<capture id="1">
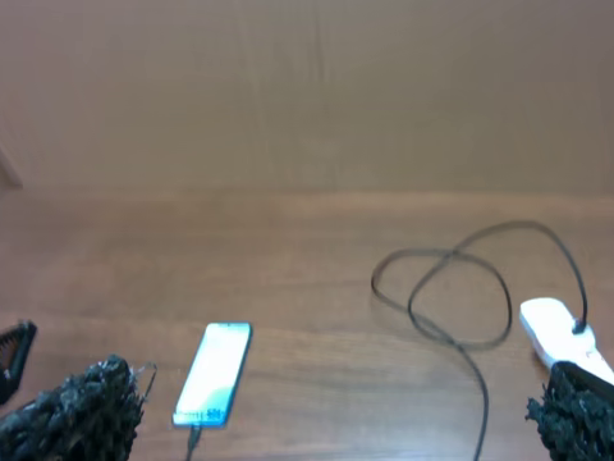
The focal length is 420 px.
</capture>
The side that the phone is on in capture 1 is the left.
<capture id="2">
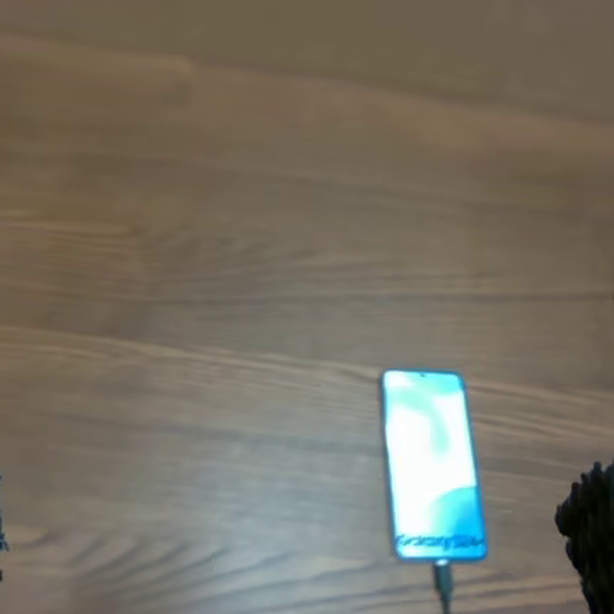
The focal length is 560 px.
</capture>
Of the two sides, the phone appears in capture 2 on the right.
